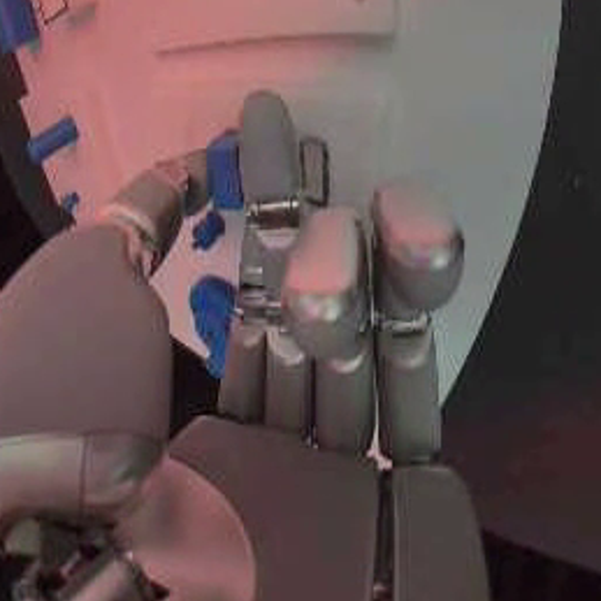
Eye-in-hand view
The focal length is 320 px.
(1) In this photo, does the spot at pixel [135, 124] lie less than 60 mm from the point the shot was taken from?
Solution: No
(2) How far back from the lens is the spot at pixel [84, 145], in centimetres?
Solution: 17.7 cm
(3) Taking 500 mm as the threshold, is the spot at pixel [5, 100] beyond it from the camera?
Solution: No
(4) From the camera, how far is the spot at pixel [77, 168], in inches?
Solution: 7.8 in
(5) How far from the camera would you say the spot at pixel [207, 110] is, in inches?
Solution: 4.9 in
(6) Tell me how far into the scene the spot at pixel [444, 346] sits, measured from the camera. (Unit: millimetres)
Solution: 146 mm
